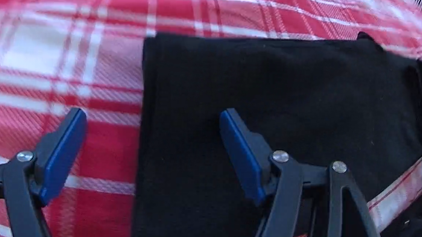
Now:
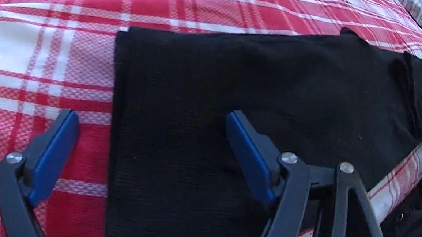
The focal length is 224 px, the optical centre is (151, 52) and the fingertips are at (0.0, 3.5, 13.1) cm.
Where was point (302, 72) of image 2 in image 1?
[321, 79]
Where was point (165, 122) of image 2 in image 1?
[191, 125]
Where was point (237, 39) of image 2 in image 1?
[259, 45]
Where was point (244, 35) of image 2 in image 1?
[266, 41]
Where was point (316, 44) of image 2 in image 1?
[334, 49]
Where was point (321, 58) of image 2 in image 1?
[338, 64]
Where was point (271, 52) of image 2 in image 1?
[292, 57]
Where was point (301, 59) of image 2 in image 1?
[319, 65]
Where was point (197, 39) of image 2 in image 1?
[221, 43]
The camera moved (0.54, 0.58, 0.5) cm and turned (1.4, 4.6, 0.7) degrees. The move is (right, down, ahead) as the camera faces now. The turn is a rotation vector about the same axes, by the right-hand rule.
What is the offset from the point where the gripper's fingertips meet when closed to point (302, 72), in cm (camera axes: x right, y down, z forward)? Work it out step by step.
Match in image 1: (321, 79)
Lens distortion: too large to triangulate
Depth by eye ~ 13.8 cm
Right of the camera ~ 11.2 cm
Down from the camera ~ 1.5 cm
From the fingertips = (right, down, depth) - fingertips = (11.2, 1.5, 13.8) - (0.0, 3.5, 13.1) = (11.2, -2.0, 0.7) cm
Between the fingers? no
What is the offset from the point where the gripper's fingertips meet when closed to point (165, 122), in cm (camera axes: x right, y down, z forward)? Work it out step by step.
Match in image 1: (191, 125)
Lens distortion: small
Without the rotation = (191, 125) rotated by (-1.4, -4.6, -0.7) degrees = (174, 130)
Parallax in x = 174 - 165 = 9 px, too small to triangulate
Depth by eye ~ 10.8 cm
Right of the camera = (x - centre x) * depth / focal length = (165 - 151) * 10.8 / 224 = 0.7 cm
Down from the camera = (y - centre y) * depth / focal length = (122 - 52) * 10.8 / 224 = 3.4 cm
From the fingertips = (right, down, depth) - fingertips = (0.7, 3.4, 10.8) - (0.0, 3.5, 13.1) = (0.7, -0.1, -2.3) cm
Between the fingers? yes
